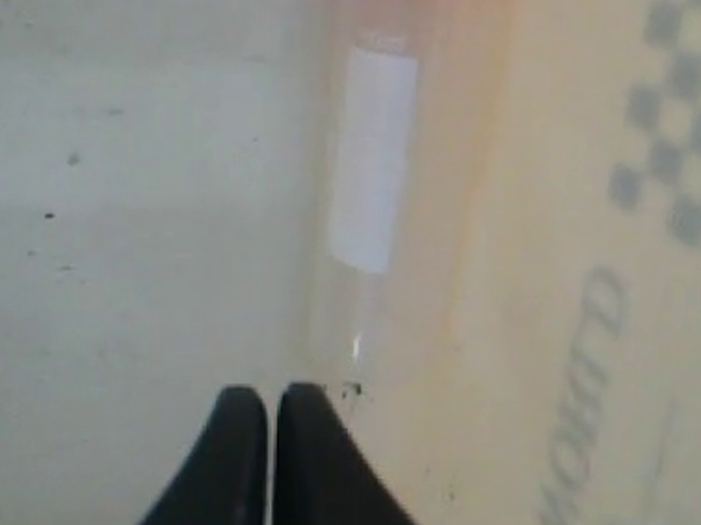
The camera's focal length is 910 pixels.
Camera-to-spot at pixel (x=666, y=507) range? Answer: about 5.7 inches
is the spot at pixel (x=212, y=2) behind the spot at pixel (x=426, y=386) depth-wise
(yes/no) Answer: no
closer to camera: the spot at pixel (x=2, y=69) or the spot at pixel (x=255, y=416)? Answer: the spot at pixel (x=255, y=416)
